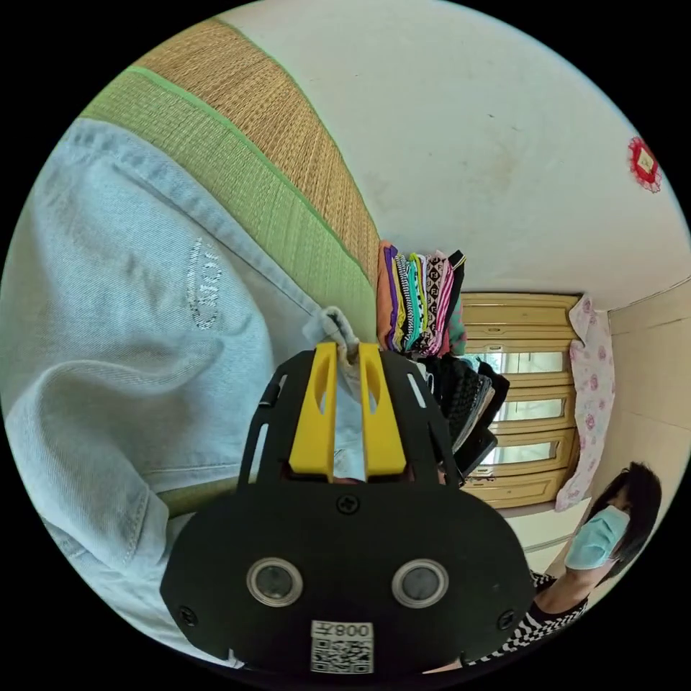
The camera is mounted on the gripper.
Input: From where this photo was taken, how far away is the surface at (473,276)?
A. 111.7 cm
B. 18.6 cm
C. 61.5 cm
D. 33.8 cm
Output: A
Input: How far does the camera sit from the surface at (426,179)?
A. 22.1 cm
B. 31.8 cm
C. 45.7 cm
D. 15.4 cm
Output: C
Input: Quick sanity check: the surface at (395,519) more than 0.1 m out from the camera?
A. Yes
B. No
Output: B
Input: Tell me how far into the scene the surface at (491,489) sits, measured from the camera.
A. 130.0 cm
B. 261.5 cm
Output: A
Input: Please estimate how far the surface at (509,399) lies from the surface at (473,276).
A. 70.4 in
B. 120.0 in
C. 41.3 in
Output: C
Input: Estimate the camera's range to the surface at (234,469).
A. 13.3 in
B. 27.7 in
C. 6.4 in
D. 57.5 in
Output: C
